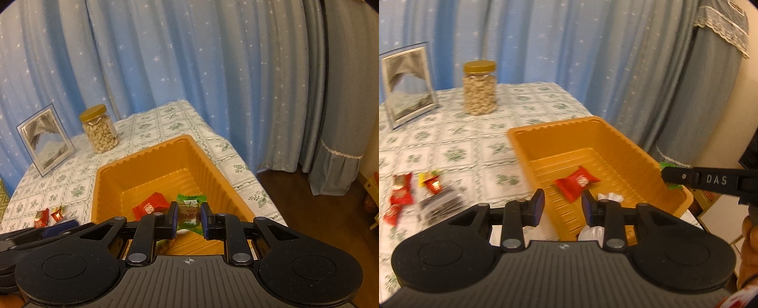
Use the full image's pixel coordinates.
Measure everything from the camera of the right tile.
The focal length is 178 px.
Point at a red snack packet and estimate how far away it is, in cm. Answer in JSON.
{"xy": [576, 181], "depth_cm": 28.0}
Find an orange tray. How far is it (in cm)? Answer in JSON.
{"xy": [646, 161], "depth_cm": 29.1}
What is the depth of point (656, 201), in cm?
27.2
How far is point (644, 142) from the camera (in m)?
1.330
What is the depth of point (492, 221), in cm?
8.9
